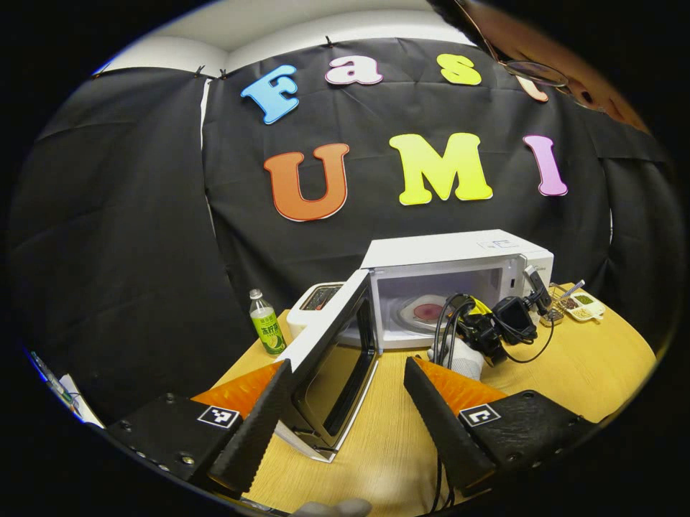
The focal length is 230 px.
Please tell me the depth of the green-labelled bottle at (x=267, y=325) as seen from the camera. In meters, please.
0.482 meters
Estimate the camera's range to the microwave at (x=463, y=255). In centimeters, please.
38.9 centimeters
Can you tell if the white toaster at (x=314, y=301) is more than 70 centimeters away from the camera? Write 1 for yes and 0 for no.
0
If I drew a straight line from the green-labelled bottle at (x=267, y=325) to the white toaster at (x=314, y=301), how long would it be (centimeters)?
13.2 centimeters
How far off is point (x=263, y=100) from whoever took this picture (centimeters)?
66.2 centimeters
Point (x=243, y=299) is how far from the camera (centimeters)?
84.5 centimeters
